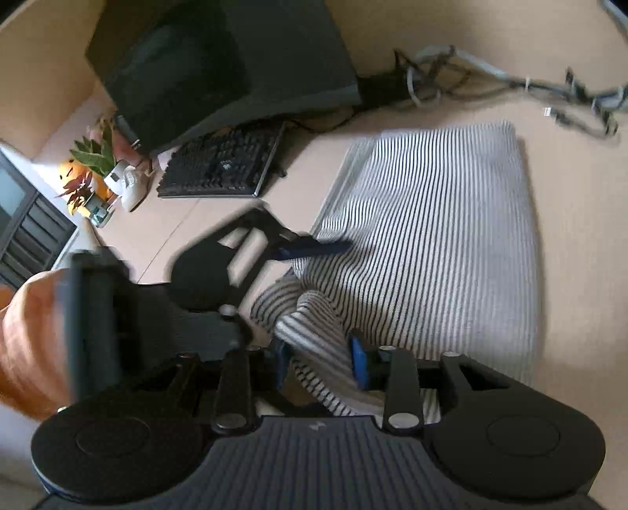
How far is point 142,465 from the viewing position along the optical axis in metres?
0.036

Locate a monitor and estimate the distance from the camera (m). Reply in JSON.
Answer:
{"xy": [219, 66], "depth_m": 0.324}

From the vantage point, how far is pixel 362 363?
105 millimetres

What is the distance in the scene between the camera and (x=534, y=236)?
0.622 ft

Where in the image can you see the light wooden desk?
[579,215]

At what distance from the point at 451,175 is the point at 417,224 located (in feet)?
0.222

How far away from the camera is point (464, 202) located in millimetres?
234

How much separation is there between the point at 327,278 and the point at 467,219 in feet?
0.434

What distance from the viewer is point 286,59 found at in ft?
0.890

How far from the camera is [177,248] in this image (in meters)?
0.504

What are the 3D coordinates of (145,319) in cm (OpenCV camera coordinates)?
(-11.4, 3.8, 16.7)

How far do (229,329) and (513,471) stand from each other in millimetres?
177

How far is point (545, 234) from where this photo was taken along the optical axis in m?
0.203

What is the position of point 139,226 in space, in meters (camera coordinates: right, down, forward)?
(-0.506, -0.103, 0.723)

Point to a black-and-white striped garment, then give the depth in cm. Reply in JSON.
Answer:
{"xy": [439, 235], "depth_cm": 23.0}

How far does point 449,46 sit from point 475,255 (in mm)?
349

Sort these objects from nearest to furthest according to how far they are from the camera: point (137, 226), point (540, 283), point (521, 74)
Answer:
1. point (540, 283)
2. point (521, 74)
3. point (137, 226)

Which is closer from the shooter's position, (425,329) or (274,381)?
(274,381)

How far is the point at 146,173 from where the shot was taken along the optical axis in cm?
98.3

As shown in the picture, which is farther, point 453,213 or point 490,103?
point 490,103
